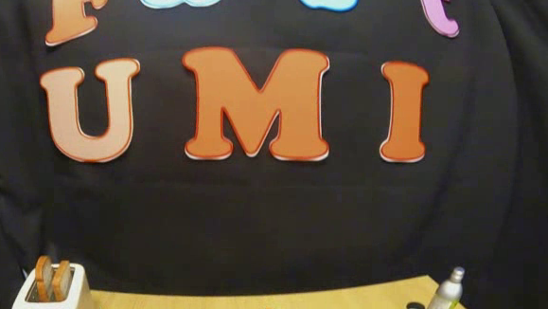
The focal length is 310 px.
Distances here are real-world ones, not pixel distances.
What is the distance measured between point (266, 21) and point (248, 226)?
2.032ft

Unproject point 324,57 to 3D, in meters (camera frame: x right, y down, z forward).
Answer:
(0.143, -0.286, 0.769)

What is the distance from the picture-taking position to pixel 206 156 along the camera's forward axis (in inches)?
30.45

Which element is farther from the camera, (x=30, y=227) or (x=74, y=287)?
(x=30, y=227)

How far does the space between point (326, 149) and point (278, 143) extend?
0.409ft

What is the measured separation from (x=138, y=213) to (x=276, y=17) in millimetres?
716

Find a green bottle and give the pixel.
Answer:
(438, 305)

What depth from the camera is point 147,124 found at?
747mm

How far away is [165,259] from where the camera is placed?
79.7cm

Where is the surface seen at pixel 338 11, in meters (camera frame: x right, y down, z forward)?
(0.205, -0.445, 0.763)

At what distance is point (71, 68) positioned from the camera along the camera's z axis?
0.704m

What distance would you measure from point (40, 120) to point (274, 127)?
673 millimetres

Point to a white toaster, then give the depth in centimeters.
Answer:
(52, 299), 39.0 centimeters

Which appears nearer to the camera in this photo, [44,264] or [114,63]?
[44,264]

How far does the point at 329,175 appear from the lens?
809 millimetres

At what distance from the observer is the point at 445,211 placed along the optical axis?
0.862m

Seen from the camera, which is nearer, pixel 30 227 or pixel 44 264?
pixel 44 264

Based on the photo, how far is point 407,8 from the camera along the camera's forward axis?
77.9 centimetres

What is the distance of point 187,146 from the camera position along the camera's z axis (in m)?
0.765
